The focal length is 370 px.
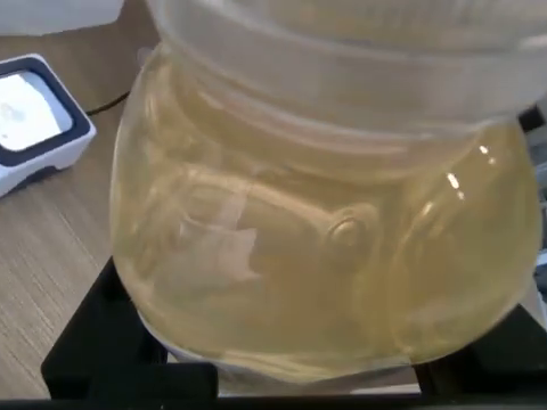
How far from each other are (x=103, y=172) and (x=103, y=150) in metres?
0.029

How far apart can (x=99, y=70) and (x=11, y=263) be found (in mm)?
278

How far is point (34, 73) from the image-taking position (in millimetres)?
316

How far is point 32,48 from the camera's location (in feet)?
1.305

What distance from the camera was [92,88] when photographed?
0.444m

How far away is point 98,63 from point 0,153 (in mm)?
239

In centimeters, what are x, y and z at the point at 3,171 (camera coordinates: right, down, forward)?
(-21.6, -2.7, 27.6)

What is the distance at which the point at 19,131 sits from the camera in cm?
29.4

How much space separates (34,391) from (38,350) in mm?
32

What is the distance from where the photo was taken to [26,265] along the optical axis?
0.317 meters

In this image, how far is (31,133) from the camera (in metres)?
0.301

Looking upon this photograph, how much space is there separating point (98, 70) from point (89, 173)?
157 millimetres

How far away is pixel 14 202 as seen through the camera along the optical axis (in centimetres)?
32.6

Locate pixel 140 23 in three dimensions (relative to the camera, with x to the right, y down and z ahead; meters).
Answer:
(-0.211, -0.290, 0.564)

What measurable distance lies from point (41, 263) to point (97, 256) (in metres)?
0.055

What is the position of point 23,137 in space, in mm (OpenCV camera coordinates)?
(-214, -58, 295)

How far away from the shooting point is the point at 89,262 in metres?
0.362

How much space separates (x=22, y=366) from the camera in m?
0.288
